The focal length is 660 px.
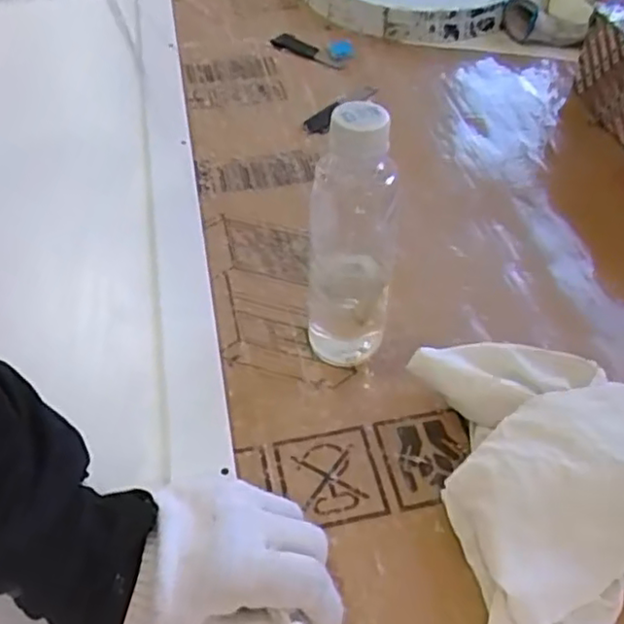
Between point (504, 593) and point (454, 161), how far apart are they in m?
0.392

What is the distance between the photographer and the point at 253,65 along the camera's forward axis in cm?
72.6

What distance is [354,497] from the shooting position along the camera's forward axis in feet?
1.329

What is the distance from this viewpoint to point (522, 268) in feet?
1.733

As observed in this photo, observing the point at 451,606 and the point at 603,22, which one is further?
the point at 603,22

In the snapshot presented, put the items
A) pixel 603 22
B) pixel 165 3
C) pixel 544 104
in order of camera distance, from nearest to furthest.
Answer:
pixel 603 22 < pixel 544 104 < pixel 165 3

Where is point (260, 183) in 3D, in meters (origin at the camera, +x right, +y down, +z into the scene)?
(-0.048, -0.119, 0.610)

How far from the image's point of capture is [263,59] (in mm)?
727

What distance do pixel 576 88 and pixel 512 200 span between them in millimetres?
184

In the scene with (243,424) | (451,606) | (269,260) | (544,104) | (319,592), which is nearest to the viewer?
(319,592)

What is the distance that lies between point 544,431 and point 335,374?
0.147 metres

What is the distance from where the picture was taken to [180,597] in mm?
309

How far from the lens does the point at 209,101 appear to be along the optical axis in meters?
0.680

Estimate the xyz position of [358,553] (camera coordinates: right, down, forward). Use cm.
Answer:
(2.7, 14.0, 38.4)

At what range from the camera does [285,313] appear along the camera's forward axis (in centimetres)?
50.0

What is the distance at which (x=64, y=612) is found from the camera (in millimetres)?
309

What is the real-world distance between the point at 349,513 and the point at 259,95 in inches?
18.06

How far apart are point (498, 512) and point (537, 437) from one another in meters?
0.049

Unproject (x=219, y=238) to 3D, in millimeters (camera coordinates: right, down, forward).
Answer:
(-78, -62, 559)

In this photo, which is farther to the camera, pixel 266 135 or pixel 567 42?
pixel 567 42

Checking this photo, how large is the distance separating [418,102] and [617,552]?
1.613 feet

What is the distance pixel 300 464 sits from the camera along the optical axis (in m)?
0.420
